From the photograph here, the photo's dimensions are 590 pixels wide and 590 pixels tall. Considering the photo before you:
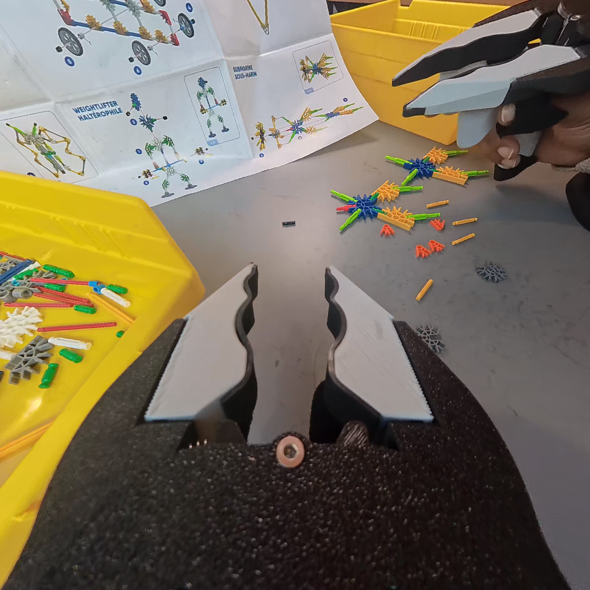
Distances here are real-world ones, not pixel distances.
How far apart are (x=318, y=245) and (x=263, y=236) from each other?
6.1cm

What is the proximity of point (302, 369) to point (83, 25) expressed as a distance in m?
0.367

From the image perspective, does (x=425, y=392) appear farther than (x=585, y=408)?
No

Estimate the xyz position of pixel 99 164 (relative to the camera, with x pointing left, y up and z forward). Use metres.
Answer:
(0.241, 0.161, 0.305)

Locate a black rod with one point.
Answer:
(289, 223)

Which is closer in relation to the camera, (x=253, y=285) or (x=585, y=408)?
(x=253, y=285)

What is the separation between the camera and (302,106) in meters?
0.363

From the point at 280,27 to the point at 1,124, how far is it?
0.340 metres

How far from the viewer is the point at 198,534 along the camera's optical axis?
0.041 meters

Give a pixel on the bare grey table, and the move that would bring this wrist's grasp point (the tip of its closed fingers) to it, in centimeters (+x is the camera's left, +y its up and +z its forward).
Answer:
[271,230], offset (2.6, 5.7, 12.1)

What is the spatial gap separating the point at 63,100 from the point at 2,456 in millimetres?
320

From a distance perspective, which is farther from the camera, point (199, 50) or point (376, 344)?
point (199, 50)

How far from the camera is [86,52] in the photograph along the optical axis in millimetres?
237

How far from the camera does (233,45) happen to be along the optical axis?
30.1 cm

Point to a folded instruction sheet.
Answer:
[191, 96]

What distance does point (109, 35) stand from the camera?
0.786ft

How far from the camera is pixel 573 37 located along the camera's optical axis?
0.560ft

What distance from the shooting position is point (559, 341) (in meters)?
0.184

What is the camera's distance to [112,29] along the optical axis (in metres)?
0.239

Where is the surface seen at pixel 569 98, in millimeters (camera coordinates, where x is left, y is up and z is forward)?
(-197, 141, 178)
